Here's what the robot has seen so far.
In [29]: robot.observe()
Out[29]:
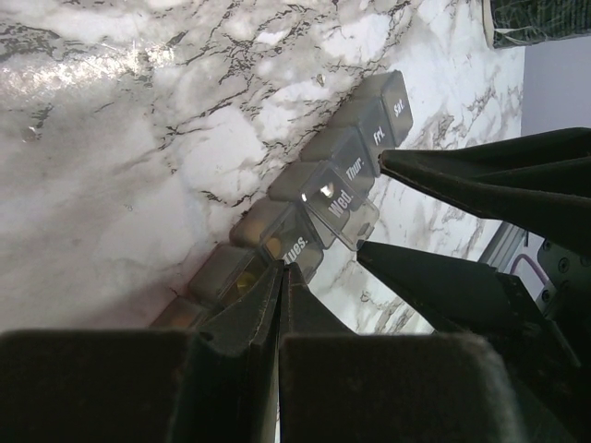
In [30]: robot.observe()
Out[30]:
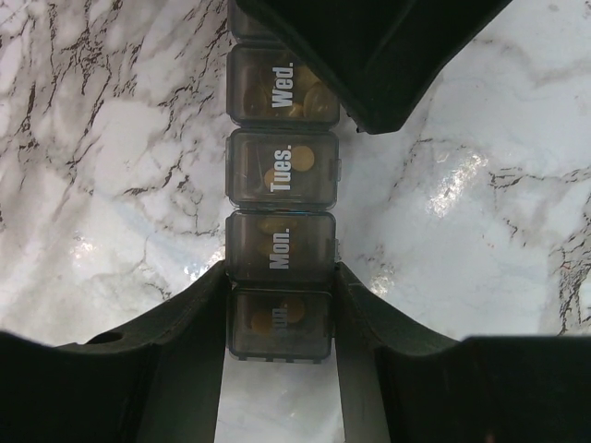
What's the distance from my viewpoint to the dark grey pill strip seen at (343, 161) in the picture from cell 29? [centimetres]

18.2 cm from the camera.

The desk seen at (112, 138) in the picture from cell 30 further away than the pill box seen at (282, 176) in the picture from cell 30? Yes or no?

Yes

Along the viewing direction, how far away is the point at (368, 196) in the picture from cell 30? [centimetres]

Its depth is about 14.9 cm.

